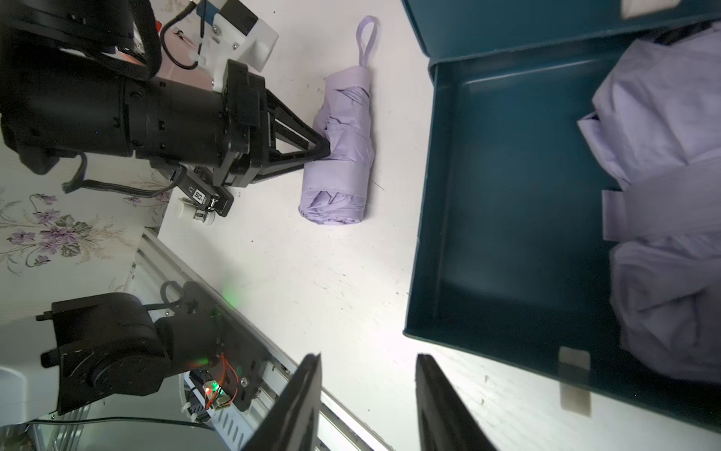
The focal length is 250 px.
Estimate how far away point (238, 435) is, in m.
0.29
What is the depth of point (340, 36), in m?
0.31
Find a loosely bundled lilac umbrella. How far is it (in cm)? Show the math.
Position in the image: (336, 176)
Opposite edges: (317, 115), (370, 124)
Size in pixels = sqrt((370 - 317)^2 + (124 - 115)^2) = 54 px
Actual size ≈ 5.6 cm
Depth = focal length * actual size / size in pixels = 250 * 5.6 / 54 = 25.9 cm
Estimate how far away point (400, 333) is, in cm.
22.1
